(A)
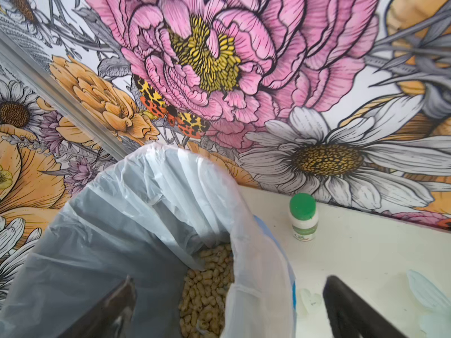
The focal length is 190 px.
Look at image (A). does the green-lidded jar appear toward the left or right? right
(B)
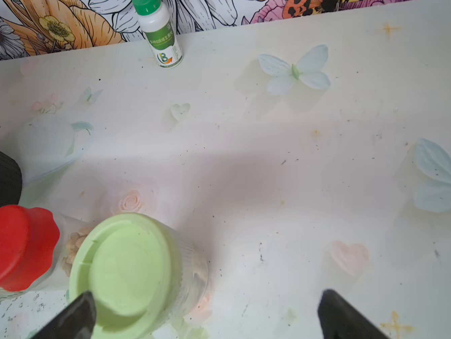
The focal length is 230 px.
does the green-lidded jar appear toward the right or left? left
